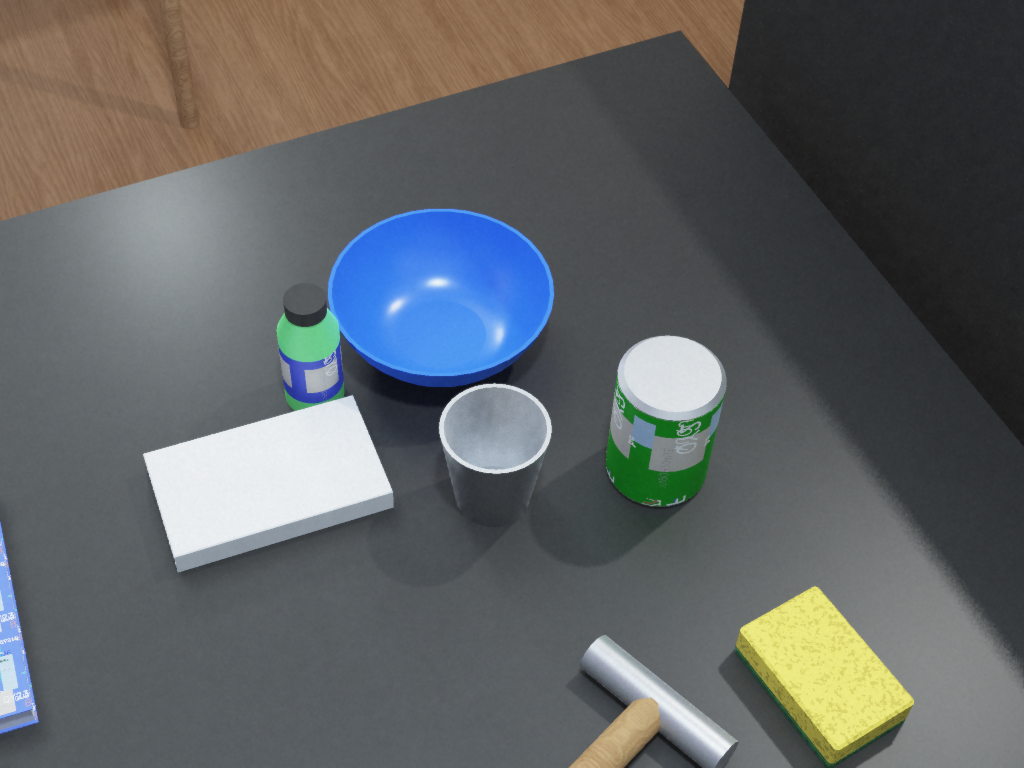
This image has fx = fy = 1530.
How far do you reckon the can at pixel 664,420 is from the bowl at pixel 440,296? A rough figure will do. 0.3 meters
depth from camera for the can at pixel 664,420
A rough figure will do. 1.0 meters
Is the bowl at pixel 440,296 or is point 232,530 the farther one from the camera? The bowl at pixel 440,296
Measure the straight-line distance from the box at pixel 267,482 to the bottle at pixel 309,348. A rough figure will do. 0.1 meters
closer to camera: the bottle at pixel 309,348 or point 559,11? The bottle at pixel 309,348
